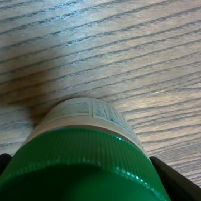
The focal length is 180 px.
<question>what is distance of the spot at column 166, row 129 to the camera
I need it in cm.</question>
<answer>16.7 centimetres, roughly.</answer>
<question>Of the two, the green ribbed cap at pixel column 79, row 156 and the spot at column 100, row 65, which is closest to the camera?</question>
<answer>Closer: the green ribbed cap at pixel column 79, row 156</answer>
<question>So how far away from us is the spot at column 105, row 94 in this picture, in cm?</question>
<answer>That's 14.1 centimetres.</answer>
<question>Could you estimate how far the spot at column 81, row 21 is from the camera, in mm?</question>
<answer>122 millimetres from the camera.</answer>
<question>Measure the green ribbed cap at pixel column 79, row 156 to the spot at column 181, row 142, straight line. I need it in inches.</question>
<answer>Around 5.6 inches.</answer>
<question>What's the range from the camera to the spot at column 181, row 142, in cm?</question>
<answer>Roughly 17.6 centimetres from the viewpoint.</answer>
